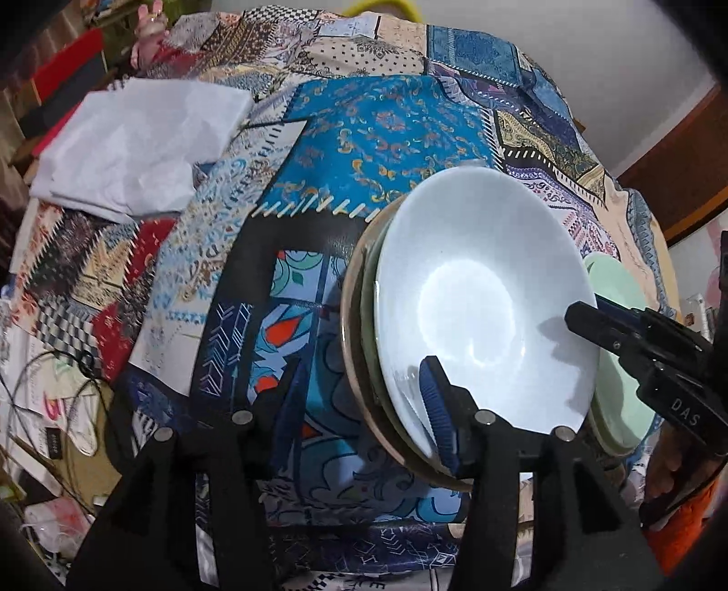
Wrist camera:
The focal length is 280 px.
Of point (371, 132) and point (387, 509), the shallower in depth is point (387, 509).
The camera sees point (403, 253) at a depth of 119 mm.
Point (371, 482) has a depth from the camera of 121 mm.
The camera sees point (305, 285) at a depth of 145 mm.
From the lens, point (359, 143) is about 195 mm away.
